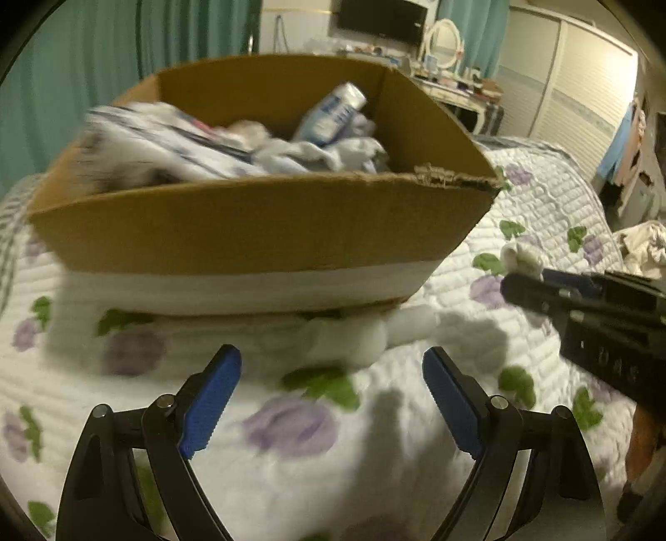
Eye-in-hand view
Say which is nearer to the lens: pixel (334, 385) or the box seen at (258, 233).
Answer: box seen at (258, 233)
Compute the depth of the quilted bedspread seen at (267, 479) in camera coordinates. Answer in centimeters. Just the number.
Answer: 9.0
Range to pixel (261, 217), in centimeters? Just the number.
Answer: 7.6
distance camera pixel (324, 326)
Answer in centimeters. Just the number.
Answer: 12.3
How much distance separates the camera from pixel (165, 307), in centimeters? Just the number.
Answer: 11.6
Estimate the distance from the camera to pixel (179, 118). Answer in centimeters. Just the number.
Answer: 9.5
Find the distance between the box seen at (258, 233) and the quilted bedspread seen at (267, 479). Answer in centimeters. Just the number.
Answer: 10.8
